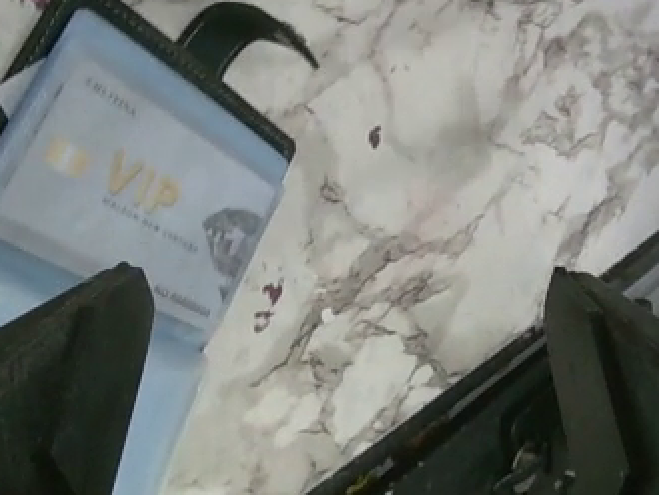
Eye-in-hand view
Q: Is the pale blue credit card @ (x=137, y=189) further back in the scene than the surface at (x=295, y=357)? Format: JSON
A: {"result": false}
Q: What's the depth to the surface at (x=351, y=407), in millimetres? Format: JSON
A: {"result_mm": 351}
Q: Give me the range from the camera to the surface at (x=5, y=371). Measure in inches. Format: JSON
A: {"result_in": 3.8}
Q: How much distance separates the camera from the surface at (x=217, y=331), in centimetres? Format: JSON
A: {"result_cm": 28.7}
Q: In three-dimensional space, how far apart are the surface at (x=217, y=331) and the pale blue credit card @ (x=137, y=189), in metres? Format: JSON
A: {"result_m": 0.070}
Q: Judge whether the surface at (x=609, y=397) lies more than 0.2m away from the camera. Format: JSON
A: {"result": false}
